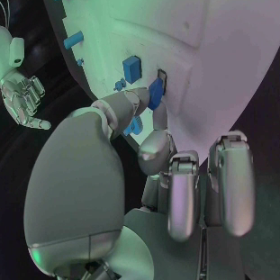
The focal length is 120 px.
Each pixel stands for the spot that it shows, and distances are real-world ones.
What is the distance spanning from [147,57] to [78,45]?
207 mm

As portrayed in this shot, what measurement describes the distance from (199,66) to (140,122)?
0.144m

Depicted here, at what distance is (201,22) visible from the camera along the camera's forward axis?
6.1 cm

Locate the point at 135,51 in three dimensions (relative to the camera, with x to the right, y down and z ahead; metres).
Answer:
(-0.005, -0.078, 0.122)

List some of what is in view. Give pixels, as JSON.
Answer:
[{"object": "board", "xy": [198, 5]}]

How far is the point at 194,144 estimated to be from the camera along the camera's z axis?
14.5cm

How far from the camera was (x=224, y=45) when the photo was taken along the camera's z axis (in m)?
0.062

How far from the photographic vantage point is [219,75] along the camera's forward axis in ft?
0.255

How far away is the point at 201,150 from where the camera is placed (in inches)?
5.50

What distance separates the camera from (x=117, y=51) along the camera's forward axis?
0.145 m

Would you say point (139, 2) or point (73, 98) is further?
point (73, 98)

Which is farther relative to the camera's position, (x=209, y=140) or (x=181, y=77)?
(x=209, y=140)

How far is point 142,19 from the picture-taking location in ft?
0.297

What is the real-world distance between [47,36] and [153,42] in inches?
44.06

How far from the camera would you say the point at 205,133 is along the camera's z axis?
0.121 meters

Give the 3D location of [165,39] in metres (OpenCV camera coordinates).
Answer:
(0.023, -0.072, 0.095)

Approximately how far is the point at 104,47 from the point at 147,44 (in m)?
0.105

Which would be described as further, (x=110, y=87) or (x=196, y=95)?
(x=110, y=87)
